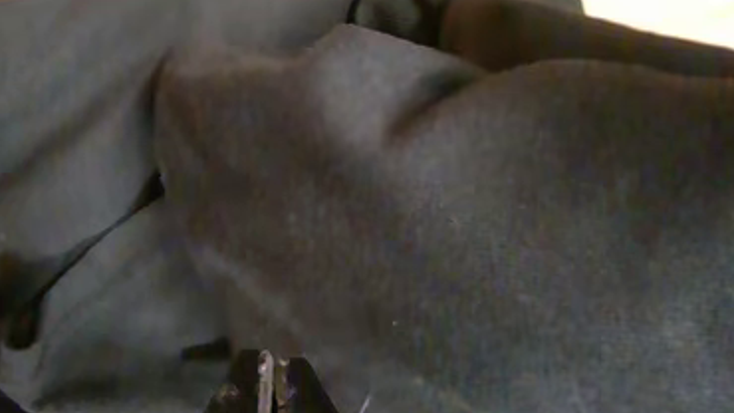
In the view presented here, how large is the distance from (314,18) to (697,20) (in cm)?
19.2

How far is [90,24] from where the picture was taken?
193mm

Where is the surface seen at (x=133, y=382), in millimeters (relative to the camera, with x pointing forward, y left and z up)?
(198, 73, -55)

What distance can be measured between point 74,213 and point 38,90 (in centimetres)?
4.0

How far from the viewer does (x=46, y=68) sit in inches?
7.34

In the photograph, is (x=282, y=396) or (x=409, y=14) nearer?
(x=282, y=396)

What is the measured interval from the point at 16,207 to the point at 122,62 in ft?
0.18

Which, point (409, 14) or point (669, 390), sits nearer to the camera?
point (669, 390)

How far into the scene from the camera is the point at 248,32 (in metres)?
0.22

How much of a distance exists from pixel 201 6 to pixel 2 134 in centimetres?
7.7

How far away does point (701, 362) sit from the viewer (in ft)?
0.32

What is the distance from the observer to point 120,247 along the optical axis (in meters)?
0.20

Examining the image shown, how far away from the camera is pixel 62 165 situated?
0.19 metres

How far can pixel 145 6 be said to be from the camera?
20.2 centimetres

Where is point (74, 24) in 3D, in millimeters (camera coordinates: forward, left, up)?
(191, 93, 58)

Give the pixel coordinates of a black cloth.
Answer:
[294, 193]

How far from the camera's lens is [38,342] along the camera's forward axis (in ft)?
0.59
